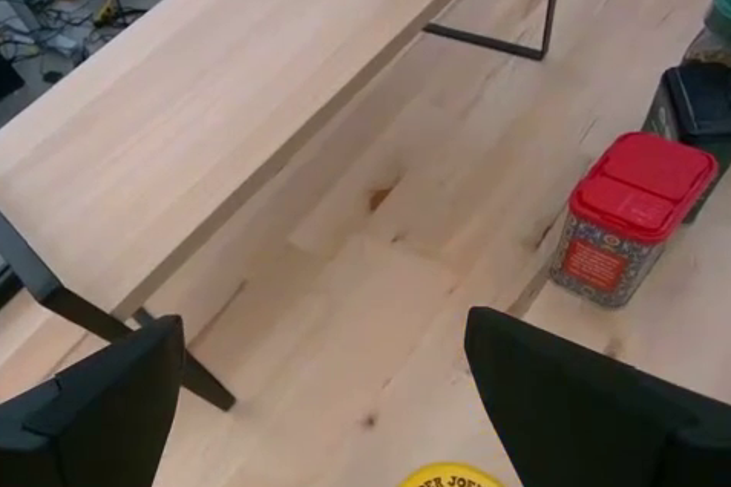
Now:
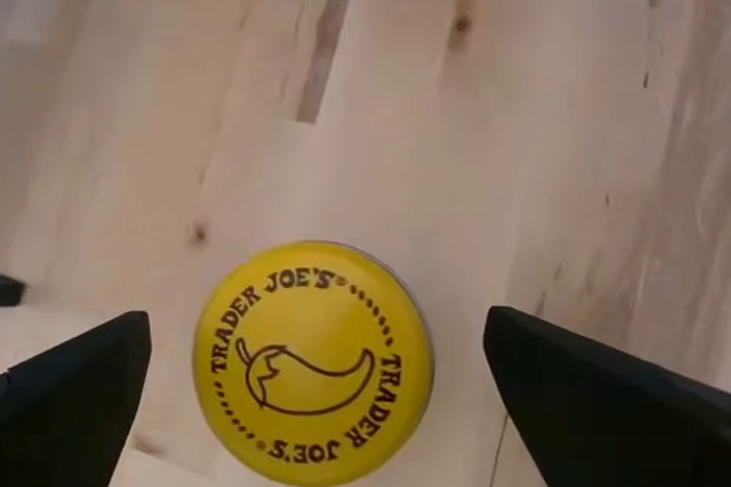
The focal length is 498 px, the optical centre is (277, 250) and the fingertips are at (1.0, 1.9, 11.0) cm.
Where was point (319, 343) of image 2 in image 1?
out of view
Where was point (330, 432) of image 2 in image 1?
out of view
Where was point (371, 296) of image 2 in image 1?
out of view
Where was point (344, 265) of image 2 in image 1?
out of view
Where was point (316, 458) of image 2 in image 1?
out of view
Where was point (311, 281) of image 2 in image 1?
out of view
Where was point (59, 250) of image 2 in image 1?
[269, 387]
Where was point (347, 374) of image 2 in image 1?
out of view
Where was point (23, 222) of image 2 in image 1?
[252, 357]
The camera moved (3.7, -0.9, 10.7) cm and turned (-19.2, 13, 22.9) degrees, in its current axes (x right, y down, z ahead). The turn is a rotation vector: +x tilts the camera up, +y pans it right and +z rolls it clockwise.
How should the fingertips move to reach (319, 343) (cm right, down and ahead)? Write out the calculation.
Match in image 1: out of view, so can't triangulate
Estimated depth ≈ 9.5 cm
Right of the camera = (x − centre x) × depth ÷ focal length = (319 − 277) × 9.5 ÷ 498 = 0.8 cm
Down from the camera = (y − centre y) × depth ÷ focal length = (343 − 250) × 9.5 ÷ 498 = 1.8 cm
From the fingertips = (right, down, depth) − fingertips = (0.8, 1.8, 9.5) − (1.0, 1.9, 11.0) = (-0.2, -0.1, -1.5) cm
Would the fingertips close on that exact spot? yes
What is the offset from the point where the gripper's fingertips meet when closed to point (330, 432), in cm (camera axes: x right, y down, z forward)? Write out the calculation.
Match in image 1: out of view, so can't triangulate
Estimated depth ≈ 9.4 cm
Right of the camera = (x − centre x) × depth ÷ focal length = (330 − 277) × 9.4 ÷ 498 = 1.0 cm
Down from the camera = (y − centre y) × depth ÷ focal length = (432 − 250) × 9.4 ÷ 498 = 3.4 cm
From the fingertips = (right, down, depth) − fingertips = (1.0, 3.4, 9.4) − (1.0, 1.9, 11.0) = (0.0, 1.5, -1.6) cm
Would the fingertips close on that exact spot? yes
